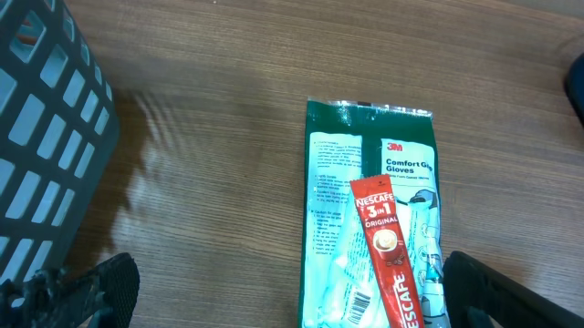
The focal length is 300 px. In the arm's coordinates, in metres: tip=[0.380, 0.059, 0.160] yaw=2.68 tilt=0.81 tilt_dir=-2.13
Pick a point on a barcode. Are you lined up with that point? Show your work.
Barcode: pixel (361, 300)
Going straight down, the gripper lands at: (272, 271)
Error right in the picture ~ 0.067 m
Error up in the picture ~ -0.019 m
Picture right, in the arm's axes = (cos(yaw), sin(yaw)) = (cos(2.68), sin(2.68)) = (-0.895, 0.445)
Picture up, in the arm's axes = (-sin(yaw), cos(yaw)) = (-0.445, -0.895)
Move = error right * picture right + error up * picture up = 0.067 * (-0.895, 0.445) + (-0.019) * (-0.445, -0.895) = (-0.052, 0.047) m
Goal = tip + move = (0.380, 0.059) + (-0.052, 0.047) = (0.328, 0.106) m
Length of the move = sqrt((-0.052)**2 + 0.047**2) = 0.070 m
Lined up (within 0.02 m)? 0.070 >= 0.02, so no
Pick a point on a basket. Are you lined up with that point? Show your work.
Basket: pixel (59, 124)
Going straight down, the gripper lands at: (272, 271)
Error right in the picture ~ -0.137 m
Error up in the picture ~ 0.084 m
Picture right, in the arm's axes = (cos(yaw), sin(yaw)) = (cos(2.68), sin(2.68)) = (-0.895, 0.445)
Picture up, in the arm's axes = (-sin(yaw), cos(yaw)) = (-0.445, -0.895)
Move = error right * picture right + error up * picture up = -0.137 * (-0.895, 0.445) + 0.084 * (-0.445, -0.895) = (0.085, -0.136) m
Goal = tip + move = (0.380, 0.059) + (0.085, -0.136) = (0.465, -0.077) m
Length of the move = sqrt(0.085**2 + (-0.136)**2) = 0.160 m
Lined up (within 0.02 m)? 0.160 >= 0.02, so no
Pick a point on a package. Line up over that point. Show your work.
Package: pixel (370, 140)
Going straight down, the gripper lands at: (272, 271)
Error right in the picture ~ 0.092 m
Error up in the picture ~ 0.123 m
Picture right, in the arm's axes = (cos(yaw), sin(yaw)) = (cos(2.68), sin(2.68)) = (-0.895, 0.445)
Picture up, in the arm's axes = (-sin(yaw), cos(yaw)) = (-0.445, -0.895)
Move = error right * picture right + error up * picture up = 0.092 * (-0.895, 0.445) + 0.123 * (-0.445, -0.895) = (-0.137, -0.069) m
Goal = tip + move = (0.380, 0.059) + (-0.137, -0.069) = (0.243, -0.010) m
Length of the move = sqrt((-0.137)**2 + (-0.069)**2) = 0.153 m
Already lined up (within 0.02 m)? 0.153 >= 0.02, so no
